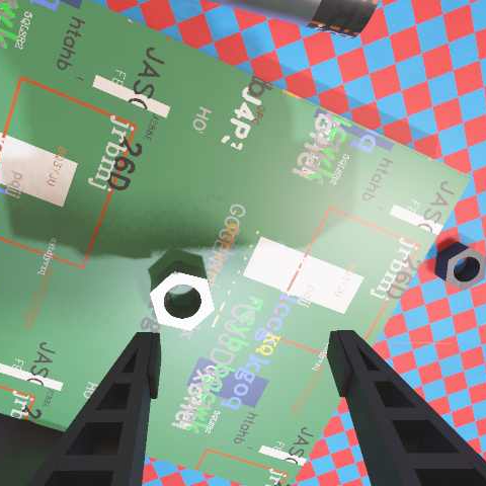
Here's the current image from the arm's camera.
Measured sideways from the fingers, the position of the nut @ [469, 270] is 4 inches right.
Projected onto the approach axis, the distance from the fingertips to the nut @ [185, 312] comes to 1 inch.
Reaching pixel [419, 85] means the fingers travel 3 inches right, 2 inches up and 3 inches forward.
